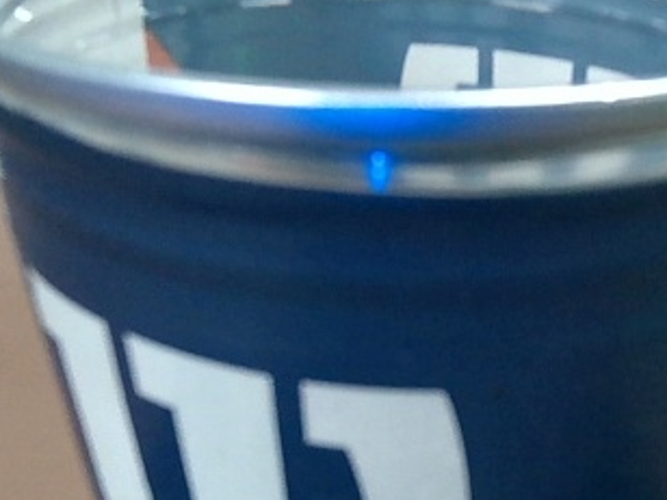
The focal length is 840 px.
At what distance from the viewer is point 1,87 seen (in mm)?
70

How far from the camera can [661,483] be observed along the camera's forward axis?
7.4 cm

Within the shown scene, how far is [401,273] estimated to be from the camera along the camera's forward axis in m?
0.063

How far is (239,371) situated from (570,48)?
0.252ft

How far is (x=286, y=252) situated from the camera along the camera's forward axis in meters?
0.064

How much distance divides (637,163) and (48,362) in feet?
1.052

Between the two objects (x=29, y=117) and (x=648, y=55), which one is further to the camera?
(x=648, y=55)

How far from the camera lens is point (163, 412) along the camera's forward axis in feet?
0.249

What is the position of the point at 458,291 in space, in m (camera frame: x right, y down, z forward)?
(0.009, 0.003, 0.063)

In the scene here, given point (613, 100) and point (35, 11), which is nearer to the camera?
point (613, 100)

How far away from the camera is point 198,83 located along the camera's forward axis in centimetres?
6.1

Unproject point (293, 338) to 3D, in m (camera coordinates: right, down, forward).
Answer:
(-0.003, 0.007, 0.067)

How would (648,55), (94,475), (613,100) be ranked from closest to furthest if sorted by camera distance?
(613,100) < (94,475) < (648,55)

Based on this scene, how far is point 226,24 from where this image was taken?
121mm

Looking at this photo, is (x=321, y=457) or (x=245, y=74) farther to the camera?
(x=245, y=74)

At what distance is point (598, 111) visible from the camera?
58mm

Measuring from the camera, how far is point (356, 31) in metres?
0.129

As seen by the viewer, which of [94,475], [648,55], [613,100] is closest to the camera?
[613,100]

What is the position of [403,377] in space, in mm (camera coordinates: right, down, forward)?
(6, 10, 66)

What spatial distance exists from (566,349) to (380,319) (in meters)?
0.015

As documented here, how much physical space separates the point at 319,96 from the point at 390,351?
2.0 centimetres

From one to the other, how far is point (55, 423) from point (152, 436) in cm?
26.0
